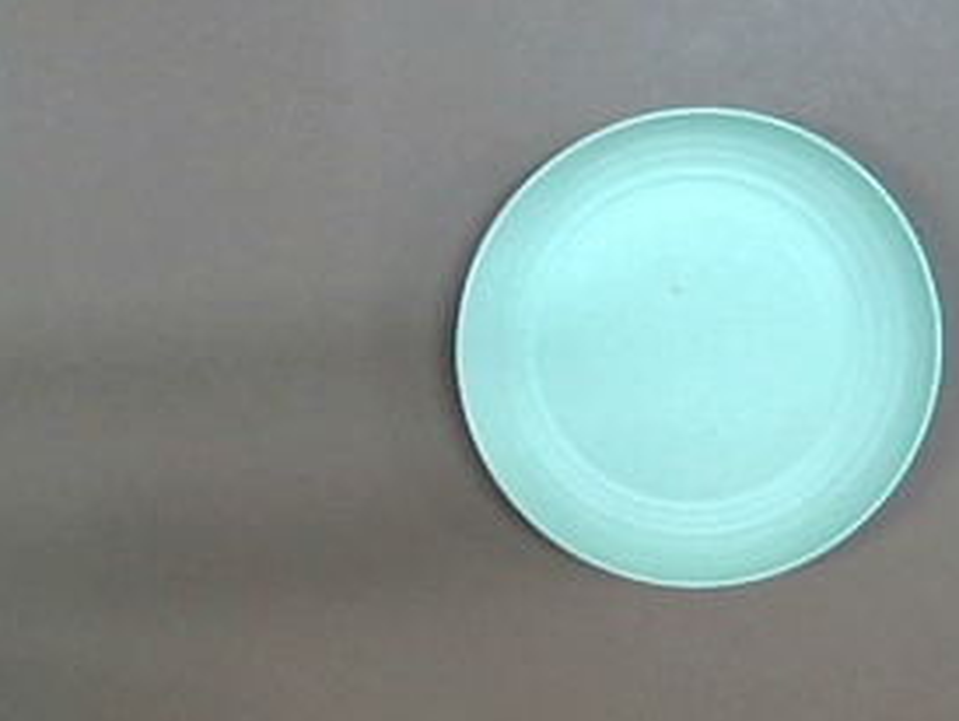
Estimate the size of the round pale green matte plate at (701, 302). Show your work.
Actual size ≈ 22.3 cm
Opposite edges: (456, 348), (939, 348)
Apparent size = 939 − 456 = 483 px
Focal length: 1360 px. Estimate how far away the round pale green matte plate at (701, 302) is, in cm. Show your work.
Depth = focal length × actual size / apparent size = 1360 × 22.3 / 483 = 62.8 cm
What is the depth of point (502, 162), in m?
0.634
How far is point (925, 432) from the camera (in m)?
0.652
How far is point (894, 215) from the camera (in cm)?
62.0
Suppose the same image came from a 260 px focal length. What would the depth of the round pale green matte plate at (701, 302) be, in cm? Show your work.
Depth = focal length × actual size / apparent size = 260 × 22.3 / 483 = 12.0 cm
